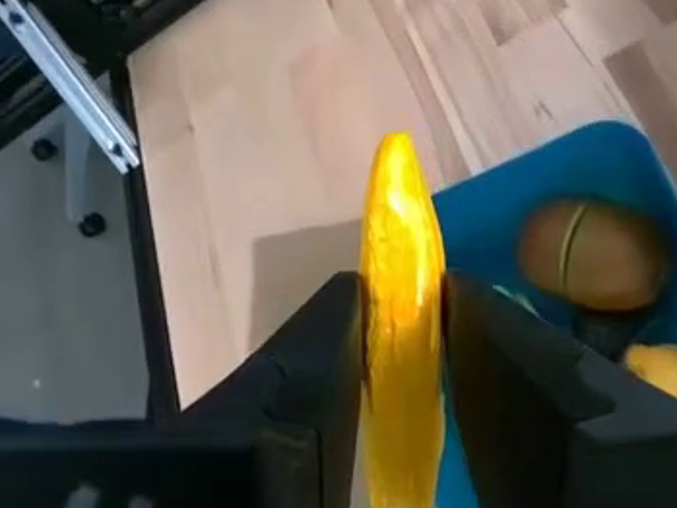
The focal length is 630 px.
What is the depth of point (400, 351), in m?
0.098
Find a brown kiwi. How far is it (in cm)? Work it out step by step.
Location: (594, 251)
Edge pixels: (581, 306), (606, 203)
Apparent span = √((606 - 581)² + (306 - 203)²) = 106 px
Actual span ≈ 4.5 cm
Distance from the camera = focal length · actual span / apparent span = 630 · 4.5 / 106 = 26.7 cm
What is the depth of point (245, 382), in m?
0.067
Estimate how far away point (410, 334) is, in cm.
9.8
